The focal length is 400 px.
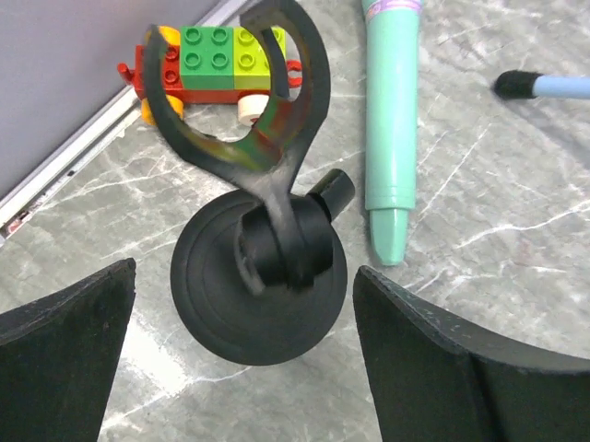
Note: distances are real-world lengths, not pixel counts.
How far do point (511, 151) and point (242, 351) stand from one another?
24.0 centimetres

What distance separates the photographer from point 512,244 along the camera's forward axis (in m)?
0.295

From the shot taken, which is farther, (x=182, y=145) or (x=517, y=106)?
(x=517, y=106)

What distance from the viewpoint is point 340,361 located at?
267mm

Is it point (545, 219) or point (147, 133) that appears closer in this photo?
point (147, 133)

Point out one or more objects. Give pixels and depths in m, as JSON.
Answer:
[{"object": "mint-green microphone", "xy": [390, 120], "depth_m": 0.265}, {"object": "black round-based stand", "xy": [226, 299], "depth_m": 0.245}]

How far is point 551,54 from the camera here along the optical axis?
32.2 cm

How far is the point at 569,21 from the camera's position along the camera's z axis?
0.328 metres

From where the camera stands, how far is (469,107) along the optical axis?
1.004 feet

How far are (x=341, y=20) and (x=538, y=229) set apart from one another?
0.689ft

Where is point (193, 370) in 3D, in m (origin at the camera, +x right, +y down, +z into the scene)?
(-0.066, 0.097, 0.253)

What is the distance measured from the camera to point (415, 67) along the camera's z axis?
0.271 m

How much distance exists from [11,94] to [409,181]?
0.243 meters

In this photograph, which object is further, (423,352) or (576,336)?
(576,336)

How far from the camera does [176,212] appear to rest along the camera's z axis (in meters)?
0.265

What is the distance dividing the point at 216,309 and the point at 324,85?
0.183 m

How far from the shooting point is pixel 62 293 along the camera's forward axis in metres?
0.103

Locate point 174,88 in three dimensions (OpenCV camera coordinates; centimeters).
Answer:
(-7.6, -8.4, 24.6)
